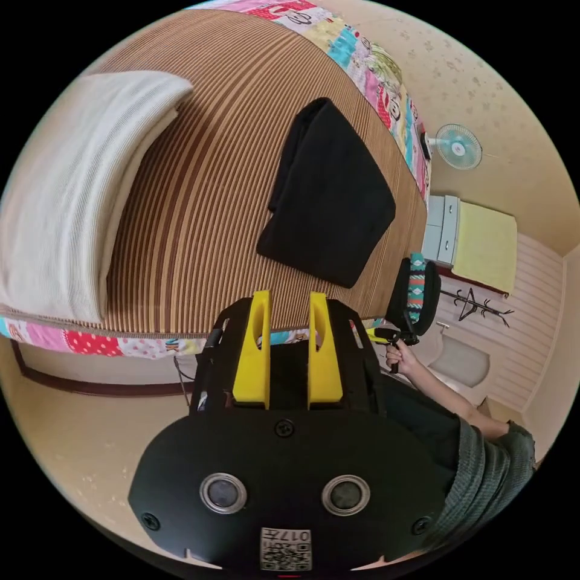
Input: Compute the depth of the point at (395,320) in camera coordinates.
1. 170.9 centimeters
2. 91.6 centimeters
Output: 2. 91.6 centimeters
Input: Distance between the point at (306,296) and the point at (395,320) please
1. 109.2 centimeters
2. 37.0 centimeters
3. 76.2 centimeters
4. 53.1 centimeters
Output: 3. 76.2 centimeters
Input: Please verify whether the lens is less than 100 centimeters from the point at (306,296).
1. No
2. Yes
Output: 2. Yes
